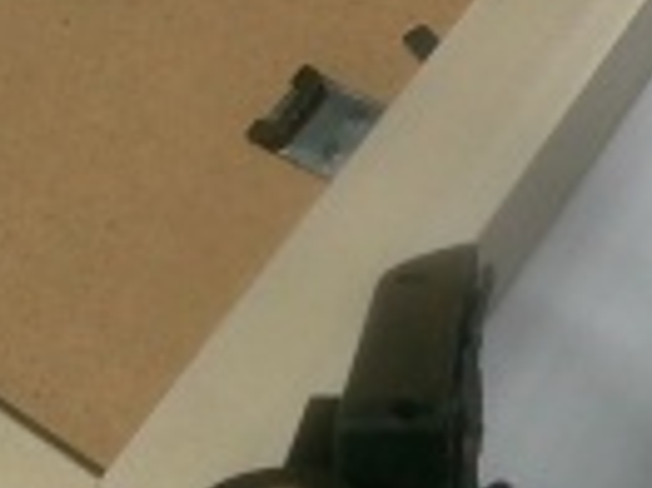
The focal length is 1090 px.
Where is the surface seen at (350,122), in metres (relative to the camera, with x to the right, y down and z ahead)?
(0.004, -0.018, 0.161)

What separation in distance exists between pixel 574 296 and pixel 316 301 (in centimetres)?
4.3

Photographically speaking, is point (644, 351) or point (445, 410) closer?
point (445, 410)

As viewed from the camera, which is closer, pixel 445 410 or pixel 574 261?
pixel 445 410

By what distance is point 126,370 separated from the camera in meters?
0.140

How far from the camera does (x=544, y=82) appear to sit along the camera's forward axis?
0.464 feet

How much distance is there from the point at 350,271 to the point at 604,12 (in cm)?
5.4

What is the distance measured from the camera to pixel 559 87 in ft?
0.459

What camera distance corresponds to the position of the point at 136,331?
0.144 meters

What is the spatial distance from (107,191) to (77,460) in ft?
0.175

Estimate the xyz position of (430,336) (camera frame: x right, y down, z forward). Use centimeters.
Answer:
(0.8, 0.7, 8.5)

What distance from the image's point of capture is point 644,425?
0.138 metres

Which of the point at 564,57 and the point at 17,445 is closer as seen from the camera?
the point at 17,445

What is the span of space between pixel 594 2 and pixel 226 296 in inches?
2.57

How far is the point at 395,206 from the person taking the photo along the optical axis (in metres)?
0.133

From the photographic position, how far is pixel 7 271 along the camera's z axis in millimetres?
159

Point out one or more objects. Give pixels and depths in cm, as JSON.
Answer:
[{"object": "small metal clip", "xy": [321, 112], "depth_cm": 16.4}]

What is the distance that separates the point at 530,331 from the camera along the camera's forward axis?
0.150 m
